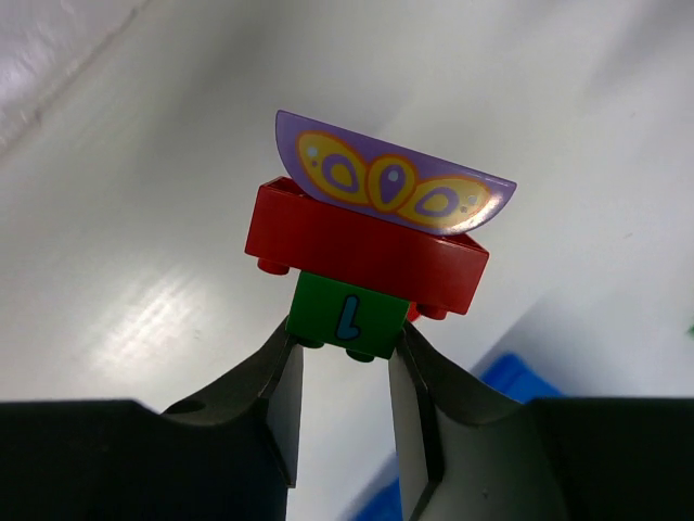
> Using depth, how far is the green brick located at x=345, y=317 from the red brick located at x=369, y=253? [centimeters] No need to be exact. Digits only.
2
> Need the farther of the spot at pixel x=612, y=338 and the red brick located at x=369, y=253 from the camera.
spot at pixel x=612, y=338
> Kindly provide the distance between the spot at pixel x=80, y=255 and the spot at pixel x=307, y=408. [centimeters] No need to be exact. Digits only.
15
> Checking: how far is the purple printed tile located at x=390, y=182 from my camera right now? [centimeters] No need to be exact. Digits only.
11
> Along the viewing direction, how far away is the green brick located at x=345, y=317? [centimeters] No need to be exact. Digits only.
12
> Estimate how far from the lens the spot at pixel x=622, y=327 is. [centimeters] No need to be exact. Digits only.
33
> Which is farther out, the spot at pixel x=46, y=80 or the spot at pixel x=307, y=408?
spot at pixel x=307, y=408
